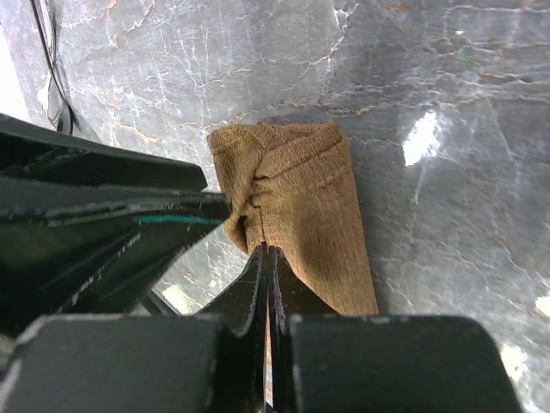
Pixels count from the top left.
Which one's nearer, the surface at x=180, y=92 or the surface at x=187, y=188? the surface at x=187, y=188
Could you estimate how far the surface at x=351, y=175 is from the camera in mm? around 128 mm
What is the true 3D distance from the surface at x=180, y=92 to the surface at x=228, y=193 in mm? around 97 mm
